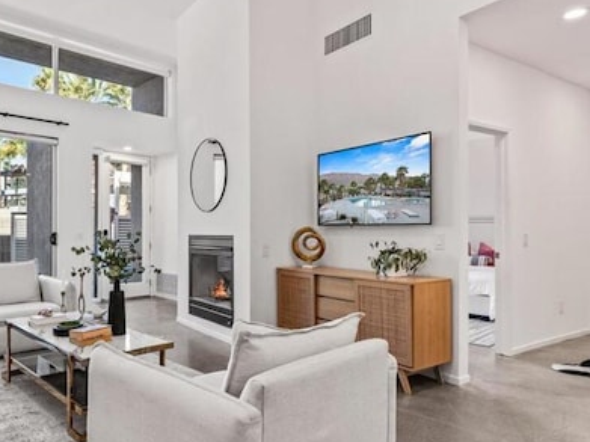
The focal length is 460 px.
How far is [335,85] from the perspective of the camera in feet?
15.3

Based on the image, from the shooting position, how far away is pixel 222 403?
1.31m

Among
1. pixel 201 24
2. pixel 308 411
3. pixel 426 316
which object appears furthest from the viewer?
pixel 201 24

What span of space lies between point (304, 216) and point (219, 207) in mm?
903

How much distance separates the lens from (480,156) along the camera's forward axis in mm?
7508

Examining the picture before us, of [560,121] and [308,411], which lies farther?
[560,121]

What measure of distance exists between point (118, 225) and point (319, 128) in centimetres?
393

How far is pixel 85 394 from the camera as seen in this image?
2.67 metres

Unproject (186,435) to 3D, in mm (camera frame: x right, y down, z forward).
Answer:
(-330, 646, 1337)

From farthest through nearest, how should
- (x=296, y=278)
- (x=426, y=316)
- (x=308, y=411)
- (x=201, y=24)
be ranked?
(x=201, y=24) → (x=296, y=278) → (x=426, y=316) → (x=308, y=411)

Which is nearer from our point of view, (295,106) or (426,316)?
(426,316)

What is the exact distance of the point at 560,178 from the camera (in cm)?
529

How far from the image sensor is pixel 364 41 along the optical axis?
4.40 meters

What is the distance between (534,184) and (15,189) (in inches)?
233

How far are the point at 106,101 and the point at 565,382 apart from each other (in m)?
6.07

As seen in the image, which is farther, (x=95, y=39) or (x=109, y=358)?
(x=95, y=39)

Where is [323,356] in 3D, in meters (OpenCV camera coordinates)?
(0.09, 0.47, 1.62)

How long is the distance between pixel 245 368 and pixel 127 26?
560 centimetres

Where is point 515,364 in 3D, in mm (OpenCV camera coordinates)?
(1860, 1242, 4264)

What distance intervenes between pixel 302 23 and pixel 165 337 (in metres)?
3.58

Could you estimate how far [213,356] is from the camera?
4.05 meters

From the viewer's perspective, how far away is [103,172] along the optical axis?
263 inches

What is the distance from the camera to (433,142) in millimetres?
3818
